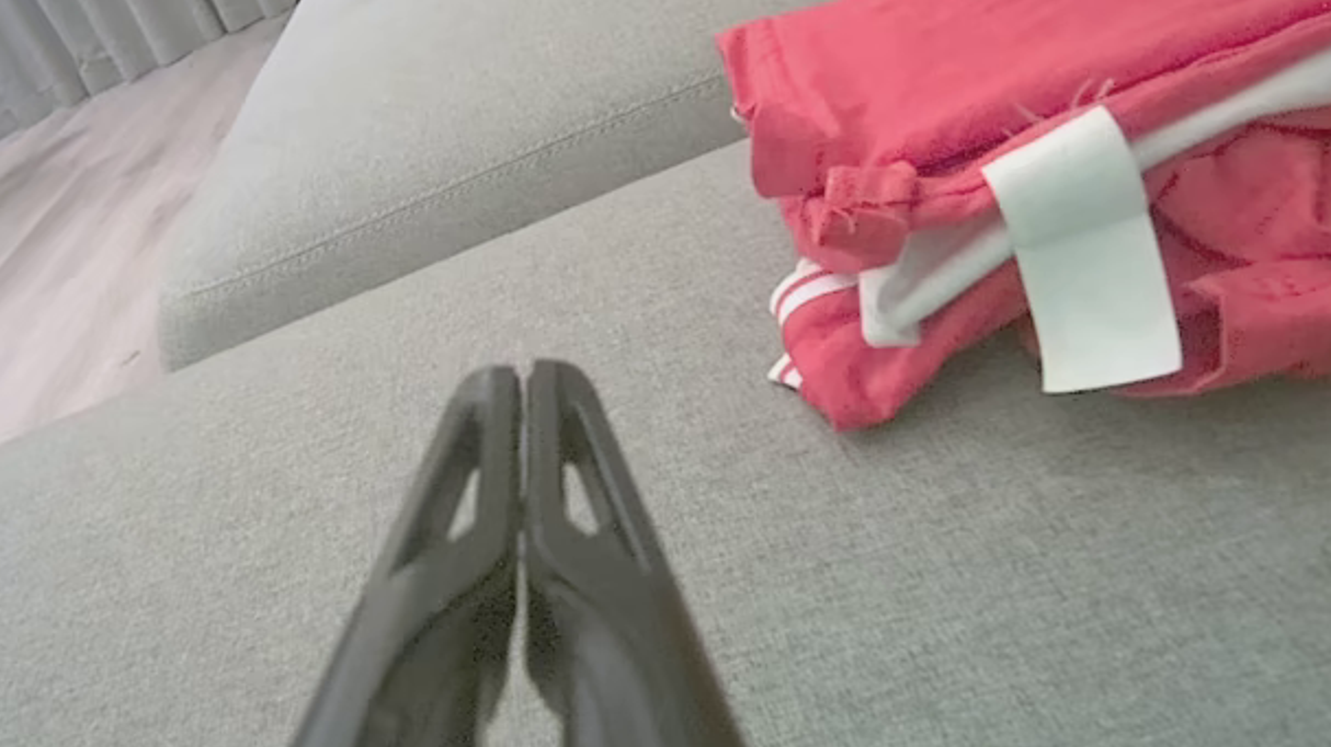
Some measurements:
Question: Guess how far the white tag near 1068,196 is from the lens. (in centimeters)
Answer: 21.2

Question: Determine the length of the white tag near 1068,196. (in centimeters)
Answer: 5.1

